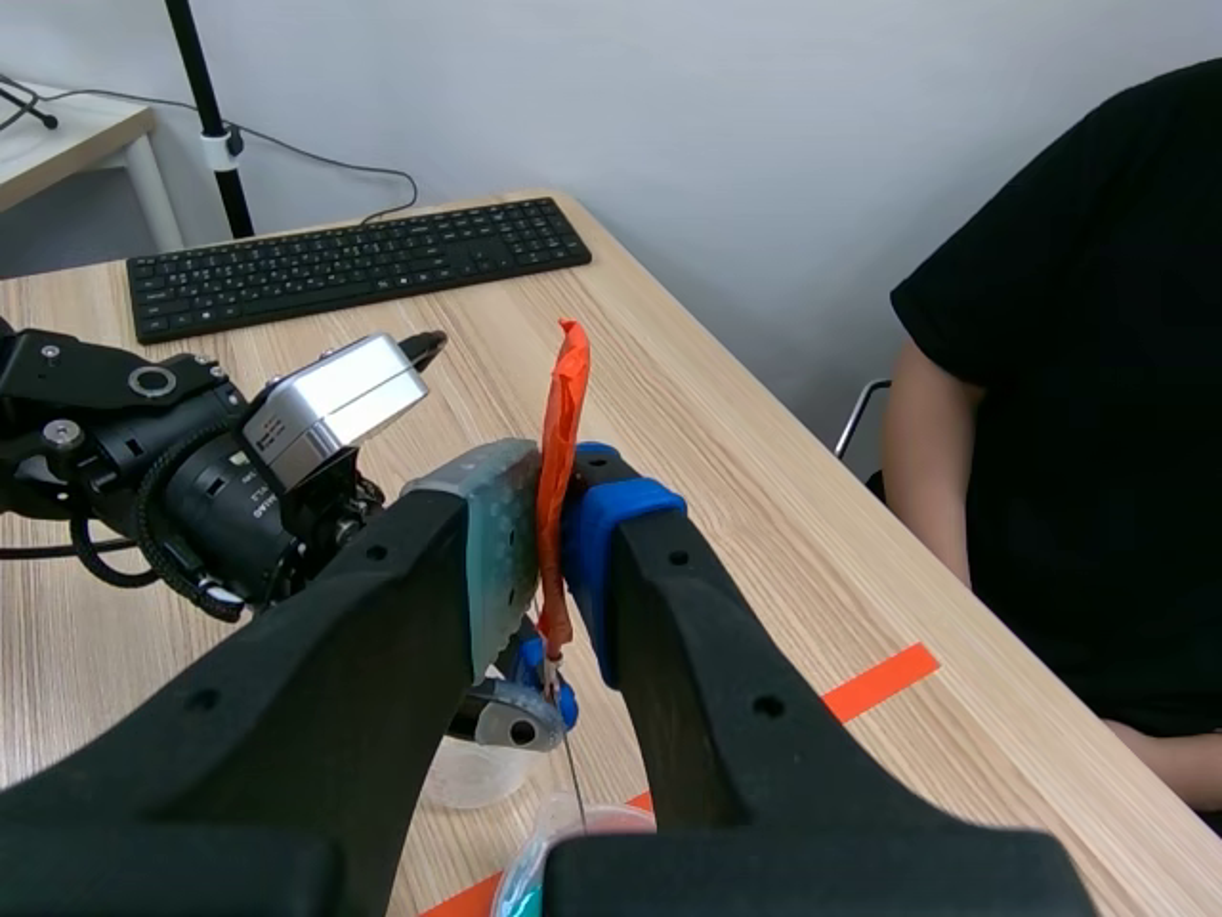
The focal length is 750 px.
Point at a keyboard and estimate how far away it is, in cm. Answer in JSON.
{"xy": [363, 258], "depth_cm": 71.0}
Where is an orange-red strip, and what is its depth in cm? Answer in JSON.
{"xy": [560, 469], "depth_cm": 11.6}
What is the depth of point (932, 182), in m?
0.796
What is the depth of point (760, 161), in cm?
81.0
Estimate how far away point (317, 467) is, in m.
0.219
